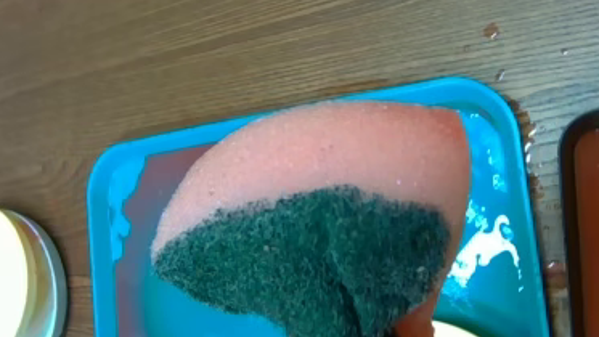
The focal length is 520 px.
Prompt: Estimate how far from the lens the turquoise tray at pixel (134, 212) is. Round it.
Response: 21 inches

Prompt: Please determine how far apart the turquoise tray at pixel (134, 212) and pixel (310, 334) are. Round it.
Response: 19 inches

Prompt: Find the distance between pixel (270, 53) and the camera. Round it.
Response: 18 inches

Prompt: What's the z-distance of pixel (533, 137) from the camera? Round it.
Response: 14 inches

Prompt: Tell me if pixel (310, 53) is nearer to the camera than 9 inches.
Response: no

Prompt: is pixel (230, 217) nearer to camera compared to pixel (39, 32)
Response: yes

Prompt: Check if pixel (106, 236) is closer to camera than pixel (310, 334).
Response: no

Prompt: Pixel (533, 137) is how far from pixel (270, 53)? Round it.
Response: 9 inches

